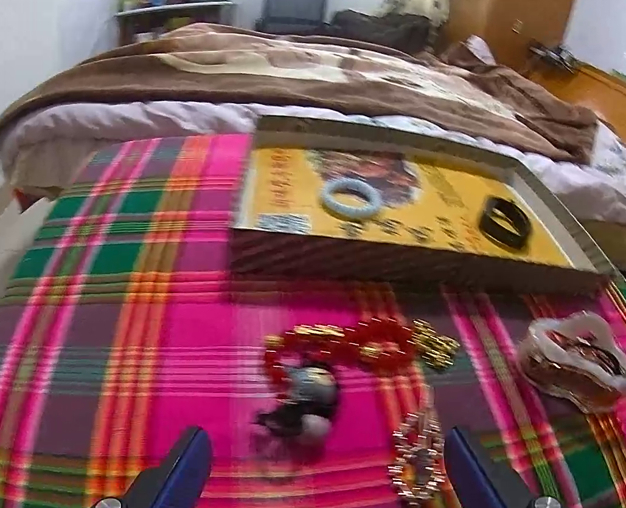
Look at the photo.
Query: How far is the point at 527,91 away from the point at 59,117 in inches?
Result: 67.0
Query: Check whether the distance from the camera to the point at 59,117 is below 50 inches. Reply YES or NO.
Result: YES
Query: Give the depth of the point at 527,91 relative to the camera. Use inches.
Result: 54.1
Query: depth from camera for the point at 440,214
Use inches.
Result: 12.8
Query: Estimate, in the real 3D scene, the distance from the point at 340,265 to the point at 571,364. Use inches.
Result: 6.1
